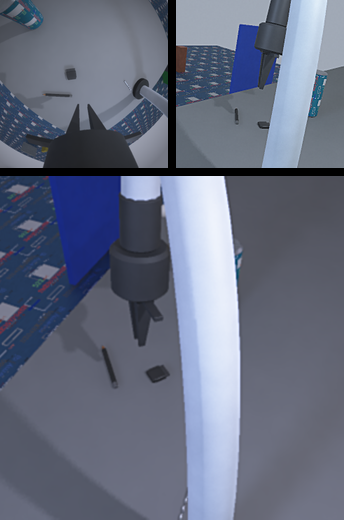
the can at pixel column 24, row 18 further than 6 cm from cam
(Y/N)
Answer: Y
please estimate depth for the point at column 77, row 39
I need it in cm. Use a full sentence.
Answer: Measured from the camera, the point at column 77, row 39 is 18.5 cm away.
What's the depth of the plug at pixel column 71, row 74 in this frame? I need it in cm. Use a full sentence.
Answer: The plug at pixel column 71, row 74 lies at roughly 20.8 cm from the camera.
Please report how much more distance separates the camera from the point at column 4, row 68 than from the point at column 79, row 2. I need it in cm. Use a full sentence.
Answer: From the camera, the point at column 4, row 68 is more distant than the point at column 79, row 2 by 2.4 cm.
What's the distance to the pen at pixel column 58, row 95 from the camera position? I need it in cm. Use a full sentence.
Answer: Along the camera's viewing axis, the pen at pixel column 58, row 95 is 22.5 cm out.
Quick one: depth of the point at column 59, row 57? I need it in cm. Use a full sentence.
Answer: In this image, the depth of the point at column 59, row 57 is roughly 19.5 cm.
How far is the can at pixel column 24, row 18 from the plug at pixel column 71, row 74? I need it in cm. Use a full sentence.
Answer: Between the can at pixel column 24, row 18 and the plug at pixel column 71, row 74, the distance is 17.6 cm.
